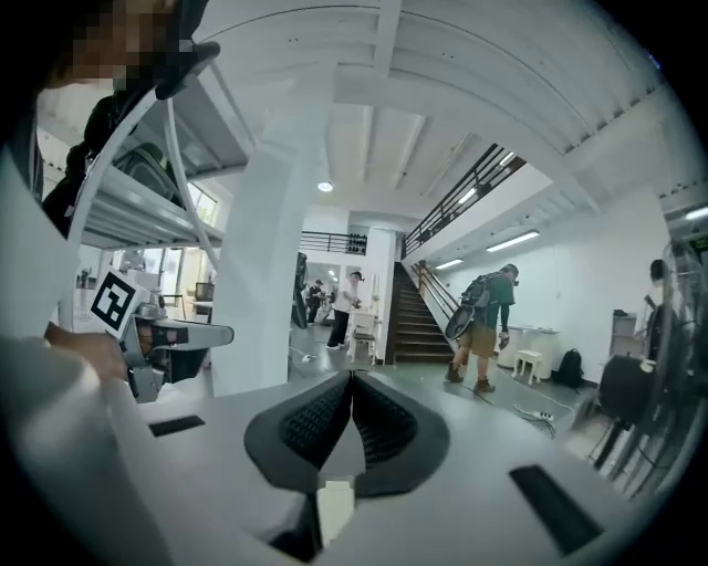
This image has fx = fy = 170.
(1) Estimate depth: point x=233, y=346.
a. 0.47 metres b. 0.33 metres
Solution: a.
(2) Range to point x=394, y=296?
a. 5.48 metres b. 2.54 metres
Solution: b.
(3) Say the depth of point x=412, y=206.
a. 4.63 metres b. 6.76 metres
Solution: b.
